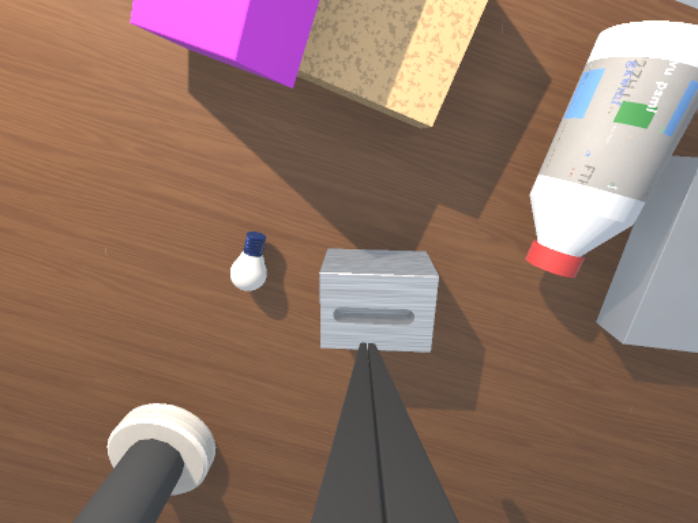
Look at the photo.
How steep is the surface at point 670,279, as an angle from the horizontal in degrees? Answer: 0°
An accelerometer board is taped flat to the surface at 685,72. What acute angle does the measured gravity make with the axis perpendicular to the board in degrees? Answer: 1°
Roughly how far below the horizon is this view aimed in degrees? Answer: 70°
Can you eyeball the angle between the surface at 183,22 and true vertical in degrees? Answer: 53°
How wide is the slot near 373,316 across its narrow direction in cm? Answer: 1 cm
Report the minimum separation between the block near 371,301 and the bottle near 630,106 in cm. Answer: 6 cm
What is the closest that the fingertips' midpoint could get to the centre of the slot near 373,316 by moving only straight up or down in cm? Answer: 2 cm
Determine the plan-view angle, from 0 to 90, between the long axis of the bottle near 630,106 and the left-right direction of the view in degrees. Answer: 75°
